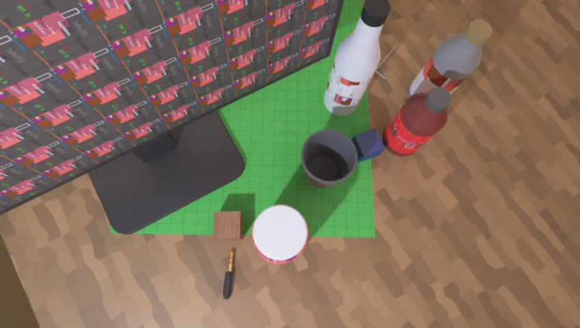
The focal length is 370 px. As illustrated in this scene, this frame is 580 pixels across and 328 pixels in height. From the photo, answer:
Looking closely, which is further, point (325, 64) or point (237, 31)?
point (325, 64)

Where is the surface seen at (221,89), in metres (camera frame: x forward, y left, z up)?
(0.482, 0.090, 0.097)

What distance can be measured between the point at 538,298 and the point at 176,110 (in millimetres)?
590

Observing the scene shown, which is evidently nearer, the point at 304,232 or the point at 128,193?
the point at 304,232

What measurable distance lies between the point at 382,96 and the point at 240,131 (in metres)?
0.25

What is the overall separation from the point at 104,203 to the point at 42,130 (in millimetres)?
212

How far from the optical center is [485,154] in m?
0.62

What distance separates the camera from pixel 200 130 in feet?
1.96

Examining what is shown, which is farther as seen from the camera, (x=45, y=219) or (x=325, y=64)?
(x=325, y=64)

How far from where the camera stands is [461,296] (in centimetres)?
55.1

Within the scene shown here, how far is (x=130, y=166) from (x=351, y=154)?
341 mm

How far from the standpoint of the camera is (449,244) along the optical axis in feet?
1.88

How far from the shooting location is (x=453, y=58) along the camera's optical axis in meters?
0.51

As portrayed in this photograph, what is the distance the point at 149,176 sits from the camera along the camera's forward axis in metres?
0.57

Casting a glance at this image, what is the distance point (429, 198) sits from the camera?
59.3cm

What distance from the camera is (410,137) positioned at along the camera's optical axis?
536mm

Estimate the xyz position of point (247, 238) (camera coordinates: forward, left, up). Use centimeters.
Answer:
(56.2, 6.5, -11.3)
